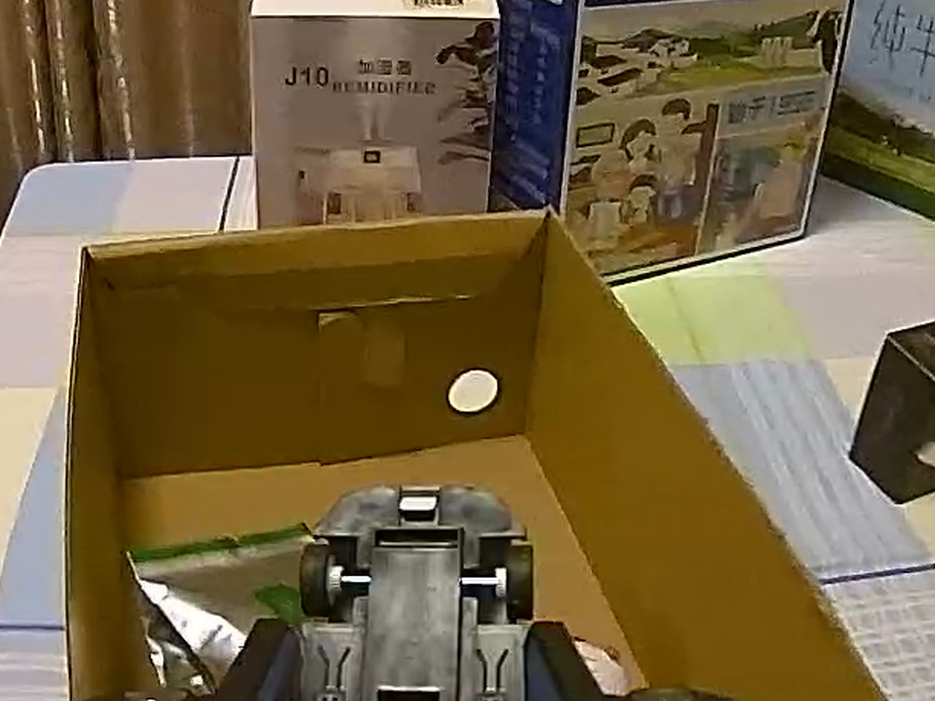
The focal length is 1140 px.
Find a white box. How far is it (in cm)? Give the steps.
Location: (371, 93)
Opposite edges: (251, 89), (495, 85)
Apparent size = sqrt((495 - 251)^2 + (89 - 85)^2) = 244 px
Actual size ≈ 13.3 cm
Depth = focal length * actual size / apparent size = 1140 * 13.3 / 244 = 62.1 cm
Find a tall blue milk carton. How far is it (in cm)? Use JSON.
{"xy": [682, 17], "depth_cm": 62.1}
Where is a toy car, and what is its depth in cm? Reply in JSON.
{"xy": [412, 668], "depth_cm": 14.2}
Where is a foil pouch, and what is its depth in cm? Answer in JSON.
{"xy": [202, 581], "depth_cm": 39.6}
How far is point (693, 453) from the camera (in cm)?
39.1
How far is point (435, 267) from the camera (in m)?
0.509
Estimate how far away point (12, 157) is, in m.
1.701
